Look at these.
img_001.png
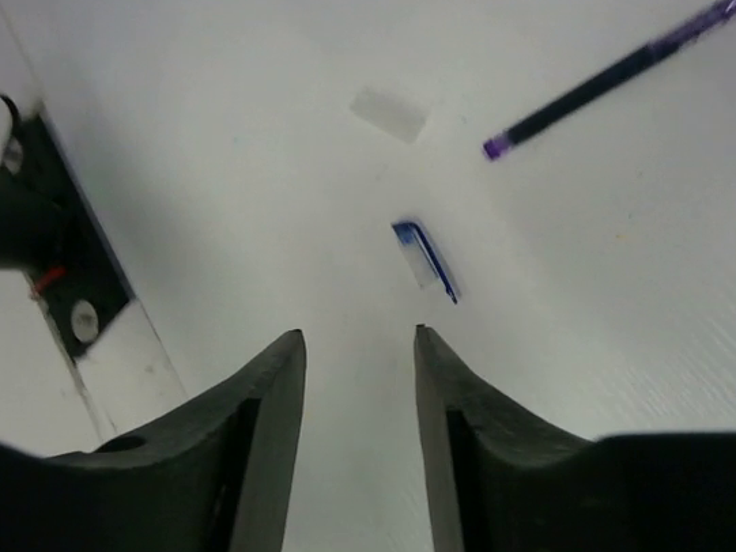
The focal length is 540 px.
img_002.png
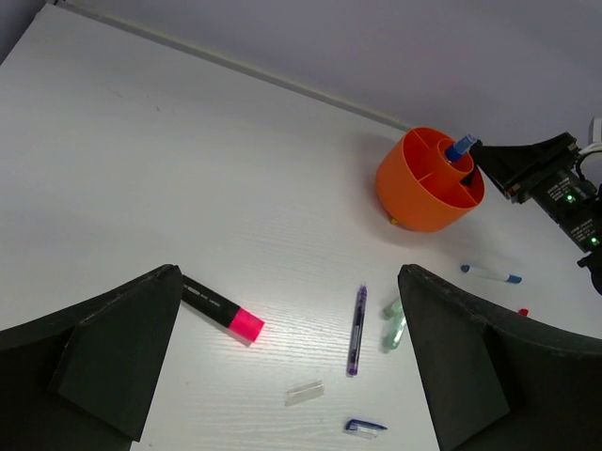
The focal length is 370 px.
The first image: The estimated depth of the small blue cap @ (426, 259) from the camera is 26.5 centimetres.
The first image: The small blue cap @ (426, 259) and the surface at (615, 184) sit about 9.2 centimetres from each other.
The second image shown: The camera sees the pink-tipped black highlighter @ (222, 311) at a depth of 38.2 centimetres.
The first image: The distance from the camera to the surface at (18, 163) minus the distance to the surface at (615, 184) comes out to 22.9 centimetres.
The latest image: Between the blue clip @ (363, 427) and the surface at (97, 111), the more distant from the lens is the surface at (97, 111).
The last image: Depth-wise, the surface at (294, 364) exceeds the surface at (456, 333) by 30.4 centimetres.
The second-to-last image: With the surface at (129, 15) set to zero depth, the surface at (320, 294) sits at -9.3 centimetres.
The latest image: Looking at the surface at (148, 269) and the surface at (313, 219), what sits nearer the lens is the surface at (148, 269).
